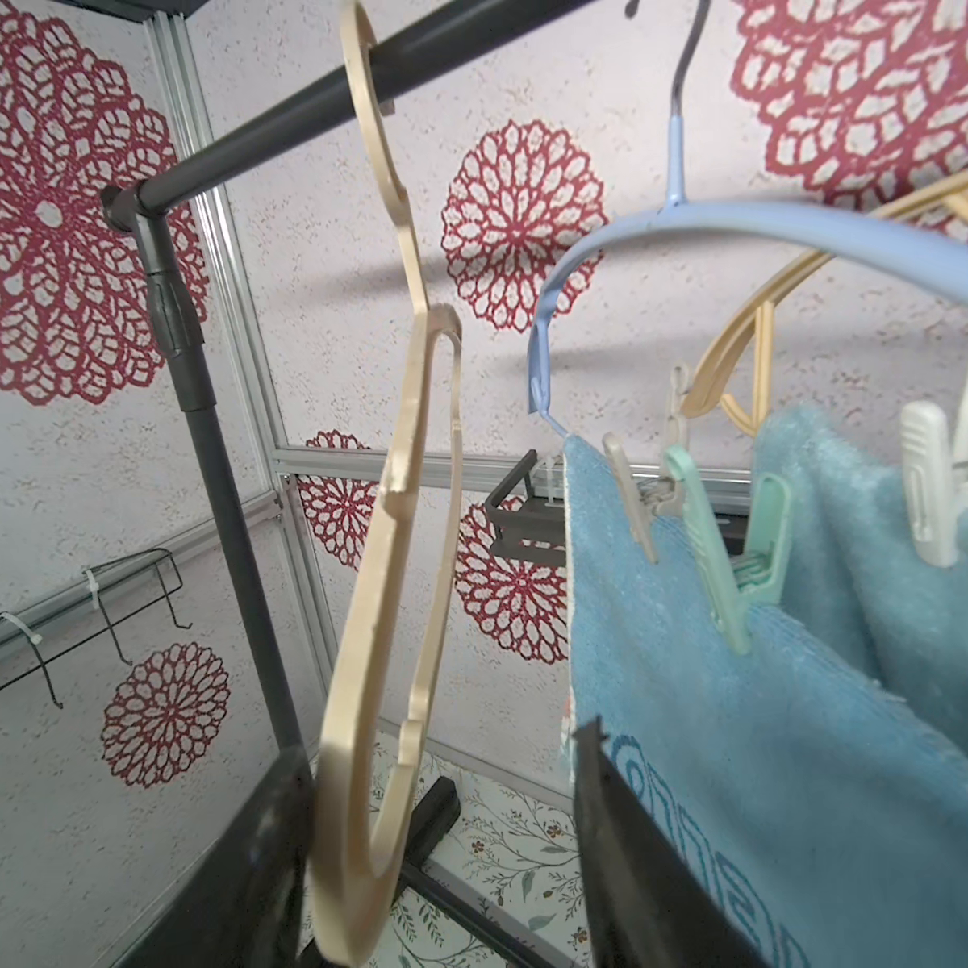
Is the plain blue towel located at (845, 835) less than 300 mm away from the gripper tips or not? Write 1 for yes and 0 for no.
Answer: 1
